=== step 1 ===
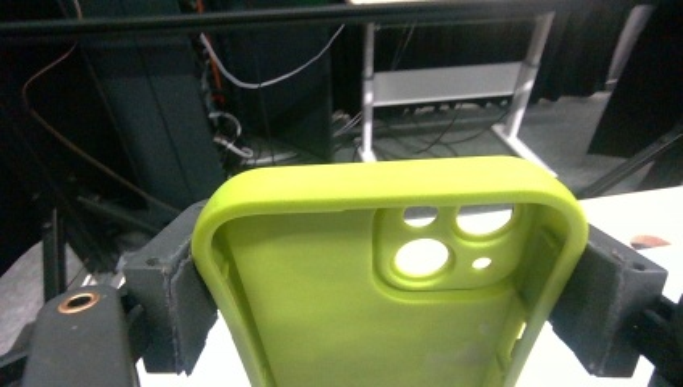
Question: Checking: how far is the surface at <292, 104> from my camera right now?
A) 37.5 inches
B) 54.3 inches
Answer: B

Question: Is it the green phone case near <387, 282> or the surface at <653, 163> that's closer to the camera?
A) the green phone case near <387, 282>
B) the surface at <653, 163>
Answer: A

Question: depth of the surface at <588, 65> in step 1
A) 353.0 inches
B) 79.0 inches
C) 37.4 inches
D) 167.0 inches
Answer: B

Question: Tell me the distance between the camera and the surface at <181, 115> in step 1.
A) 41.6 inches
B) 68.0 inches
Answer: A

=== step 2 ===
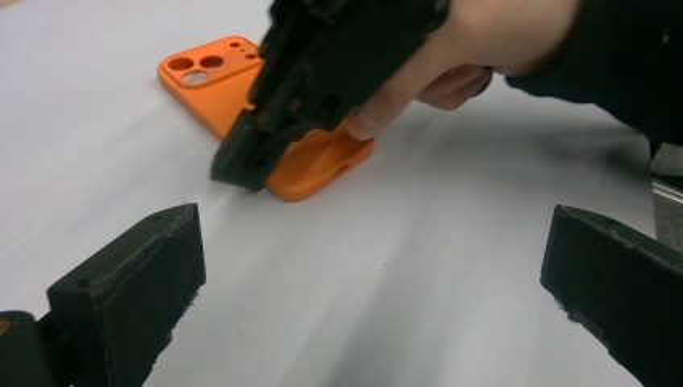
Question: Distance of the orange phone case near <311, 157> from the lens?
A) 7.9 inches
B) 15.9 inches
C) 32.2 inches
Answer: A

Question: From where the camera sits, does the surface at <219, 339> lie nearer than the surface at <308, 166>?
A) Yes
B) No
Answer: A

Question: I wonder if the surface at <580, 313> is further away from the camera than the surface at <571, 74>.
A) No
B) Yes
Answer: A

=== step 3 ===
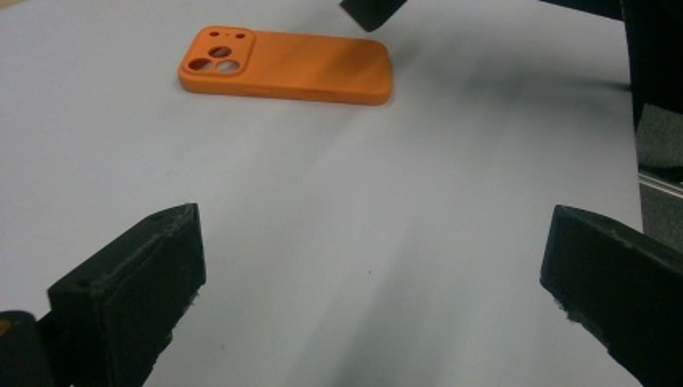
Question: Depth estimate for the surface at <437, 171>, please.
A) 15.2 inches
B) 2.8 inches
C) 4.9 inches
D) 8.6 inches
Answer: D

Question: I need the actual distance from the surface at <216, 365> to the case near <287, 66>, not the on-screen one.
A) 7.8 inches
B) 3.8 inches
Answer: A

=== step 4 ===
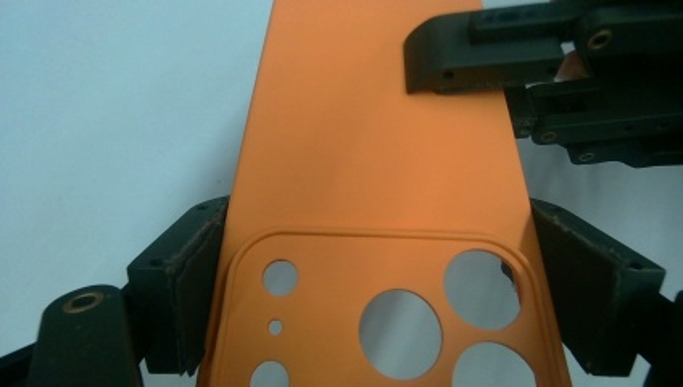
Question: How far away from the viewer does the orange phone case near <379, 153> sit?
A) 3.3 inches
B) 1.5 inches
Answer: A

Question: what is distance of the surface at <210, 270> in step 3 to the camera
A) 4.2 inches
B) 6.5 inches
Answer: B

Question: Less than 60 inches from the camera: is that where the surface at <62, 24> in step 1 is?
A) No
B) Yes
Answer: B

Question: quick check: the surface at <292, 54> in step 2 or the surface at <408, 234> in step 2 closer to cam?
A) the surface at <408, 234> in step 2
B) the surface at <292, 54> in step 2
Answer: B

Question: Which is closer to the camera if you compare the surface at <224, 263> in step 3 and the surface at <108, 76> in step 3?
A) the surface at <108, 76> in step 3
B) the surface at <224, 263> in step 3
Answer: B

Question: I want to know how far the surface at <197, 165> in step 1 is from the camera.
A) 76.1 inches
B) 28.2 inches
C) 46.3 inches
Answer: C

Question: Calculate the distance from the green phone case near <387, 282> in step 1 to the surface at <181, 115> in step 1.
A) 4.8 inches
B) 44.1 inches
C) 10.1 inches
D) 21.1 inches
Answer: B

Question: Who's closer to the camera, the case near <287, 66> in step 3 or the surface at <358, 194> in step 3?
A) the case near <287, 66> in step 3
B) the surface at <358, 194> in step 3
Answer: B

